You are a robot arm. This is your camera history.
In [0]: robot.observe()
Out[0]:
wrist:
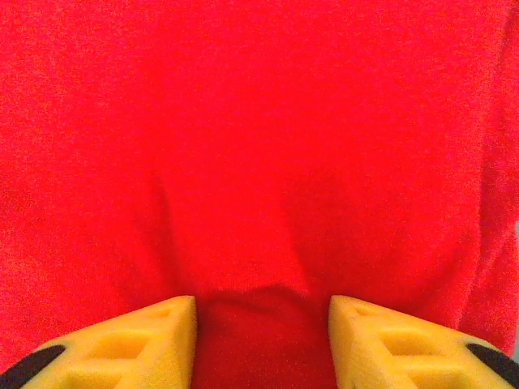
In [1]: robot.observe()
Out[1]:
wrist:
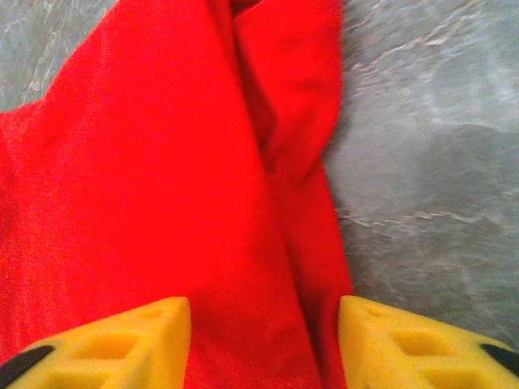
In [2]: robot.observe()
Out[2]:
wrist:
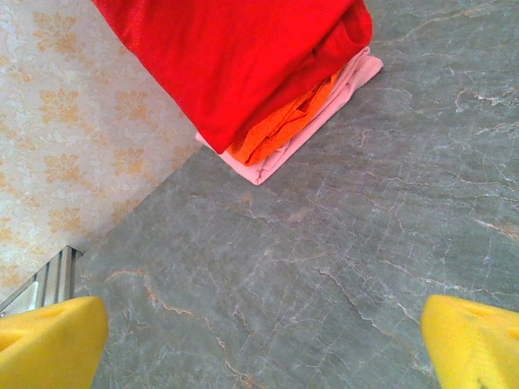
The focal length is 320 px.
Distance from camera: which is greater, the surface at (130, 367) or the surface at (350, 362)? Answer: the surface at (130, 367)
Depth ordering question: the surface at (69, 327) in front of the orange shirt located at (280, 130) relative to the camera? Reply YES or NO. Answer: YES
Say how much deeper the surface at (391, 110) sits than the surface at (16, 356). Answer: 0.256 meters
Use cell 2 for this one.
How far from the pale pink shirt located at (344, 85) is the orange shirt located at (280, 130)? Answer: 0.087 meters
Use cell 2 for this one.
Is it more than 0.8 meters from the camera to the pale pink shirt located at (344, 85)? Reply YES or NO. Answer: NO
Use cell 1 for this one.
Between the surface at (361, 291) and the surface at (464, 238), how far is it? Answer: 0.035 meters
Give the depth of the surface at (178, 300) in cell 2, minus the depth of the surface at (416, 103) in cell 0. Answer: 0.232 meters
